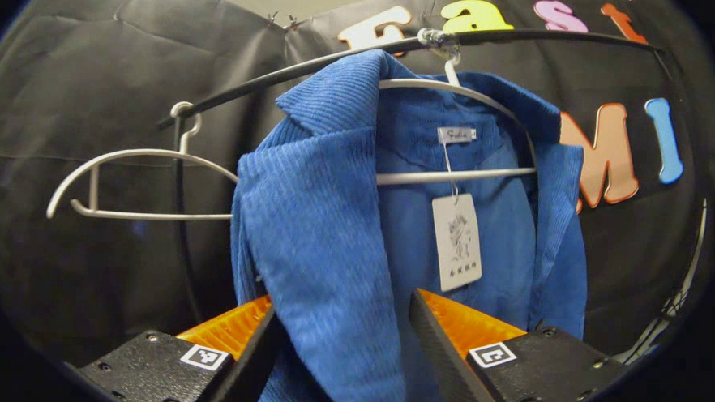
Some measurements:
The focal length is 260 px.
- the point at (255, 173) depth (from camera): 93 mm
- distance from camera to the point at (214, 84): 518 mm
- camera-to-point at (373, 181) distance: 122 mm
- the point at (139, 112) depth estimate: 360 mm
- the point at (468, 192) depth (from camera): 210 mm
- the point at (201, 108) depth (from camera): 277 mm
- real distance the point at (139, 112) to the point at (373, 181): 544 mm
